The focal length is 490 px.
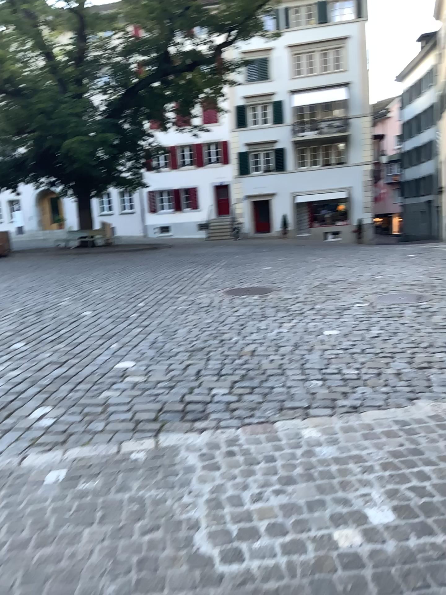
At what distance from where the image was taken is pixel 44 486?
2.41 m

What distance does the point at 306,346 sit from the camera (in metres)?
4.59

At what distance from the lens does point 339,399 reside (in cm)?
332

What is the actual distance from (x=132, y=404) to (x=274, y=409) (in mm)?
984

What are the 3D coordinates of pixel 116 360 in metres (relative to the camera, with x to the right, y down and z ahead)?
(-0.96, 0.63, 4.46)

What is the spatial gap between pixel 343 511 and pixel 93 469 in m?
1.27

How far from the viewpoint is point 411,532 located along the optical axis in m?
1.93

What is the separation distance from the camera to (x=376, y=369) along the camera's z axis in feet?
12.7

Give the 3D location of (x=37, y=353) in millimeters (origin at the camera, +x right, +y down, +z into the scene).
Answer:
(-1775, 598, 4738)

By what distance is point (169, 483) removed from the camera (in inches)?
93.4

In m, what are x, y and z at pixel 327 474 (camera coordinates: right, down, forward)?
(0.51, 0.88, 2.38)

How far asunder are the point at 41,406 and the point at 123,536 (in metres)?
1.73

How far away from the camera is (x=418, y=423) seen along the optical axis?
2.89m

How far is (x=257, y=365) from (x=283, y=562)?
2.38 meters

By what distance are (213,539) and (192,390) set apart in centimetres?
173

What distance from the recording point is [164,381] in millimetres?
3879

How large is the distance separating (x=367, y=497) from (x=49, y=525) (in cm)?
138

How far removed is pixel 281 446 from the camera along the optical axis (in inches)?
106
